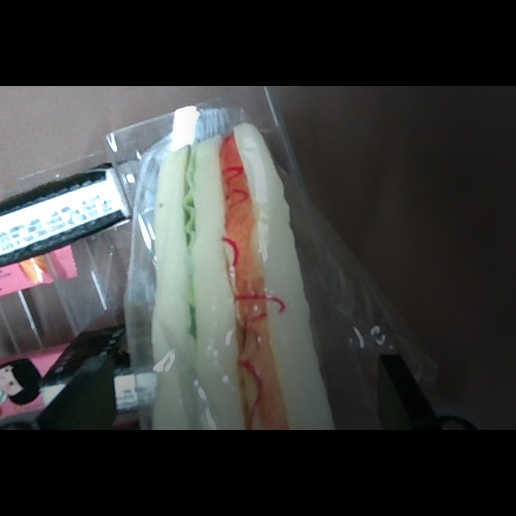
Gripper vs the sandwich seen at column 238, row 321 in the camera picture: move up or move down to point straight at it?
up
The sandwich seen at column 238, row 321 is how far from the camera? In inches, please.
roughly 6 inches
